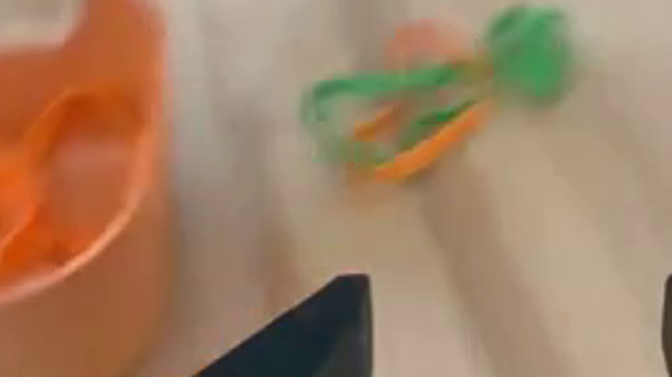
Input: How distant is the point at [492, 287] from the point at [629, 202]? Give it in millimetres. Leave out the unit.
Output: 53
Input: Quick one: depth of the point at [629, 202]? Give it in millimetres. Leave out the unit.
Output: 242
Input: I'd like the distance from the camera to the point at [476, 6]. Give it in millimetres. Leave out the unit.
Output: 308
